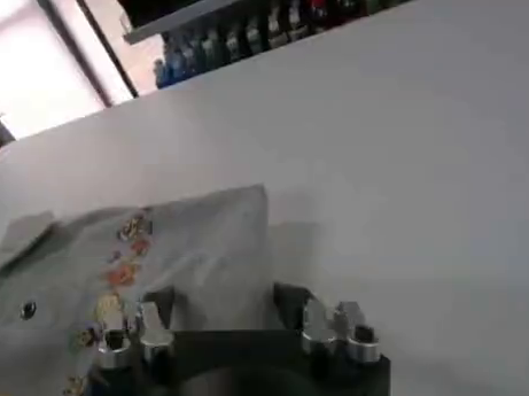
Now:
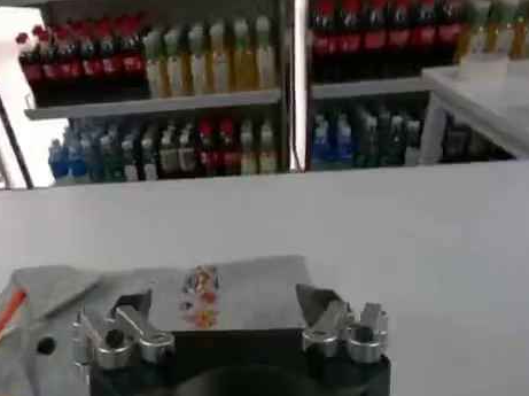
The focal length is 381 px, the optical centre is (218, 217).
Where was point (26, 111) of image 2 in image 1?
[125, 36]
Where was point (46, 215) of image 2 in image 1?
[196, 104]
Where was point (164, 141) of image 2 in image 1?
[272, 29]
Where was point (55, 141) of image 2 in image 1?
[158, 62]
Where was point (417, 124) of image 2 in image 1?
out of view
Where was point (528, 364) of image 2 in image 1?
out of view
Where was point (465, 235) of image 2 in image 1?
out of view
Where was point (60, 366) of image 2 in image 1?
[288, 236]
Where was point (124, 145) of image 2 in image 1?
[229, 44]
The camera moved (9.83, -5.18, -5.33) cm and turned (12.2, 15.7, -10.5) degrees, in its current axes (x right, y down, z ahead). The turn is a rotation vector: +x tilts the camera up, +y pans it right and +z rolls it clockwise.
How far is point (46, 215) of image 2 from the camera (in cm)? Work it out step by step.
Same point in image 1: (196, 104)
Lens distortion: small
Corrected for the turn = (196, 104) rotated by (-12.2, -15.7, 10.5) degrees = (104, 173)
Parallax in x = 104 - 46 = 58 px
Pixels from centre = 104 - 218 = -114 px
Depth = (focal length * move right - pixels from centre * move ahead) / parallax = (381 * 9.83 - (-114) * (-5.33)) / 58 = (3745.23 - 607.62) / 58 = 3137.61 / 58 = 54.1 cm
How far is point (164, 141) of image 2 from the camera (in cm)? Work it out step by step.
Same point in image 1: (272, 29)
Lens distortion: small
Corrected for the turn = (272, 29) rotated by (-12.2, -15.7, 10.5) degrees = (191, 125)
Parallax in x = 191 - 164 = 27 px
Pixels from centre = 191 - 218 = -27 px
Depth = (focal length * move right - pixels from centre * move ahead) / parallax = (381 * 9.83 - (-27) * (-5.33)) / 27 = (3745.23 - 143.91) / 27 = 3601.32 / 27 = 133.4 cm
